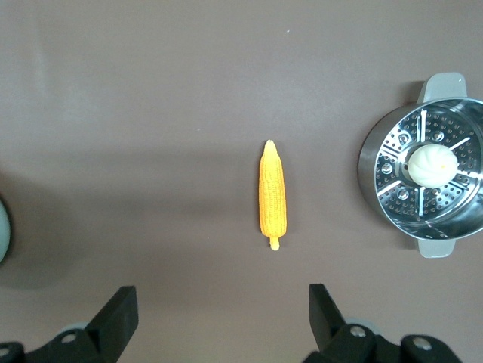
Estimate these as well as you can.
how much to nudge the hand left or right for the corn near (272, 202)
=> The TCP must translate sideways to align with the corn near (272, 202), by 6.7 centimeters to the right.
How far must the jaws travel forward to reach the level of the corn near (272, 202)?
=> The approach-axis offset between the TCP and the corn near (272, 202) is 36.4 centimeters.
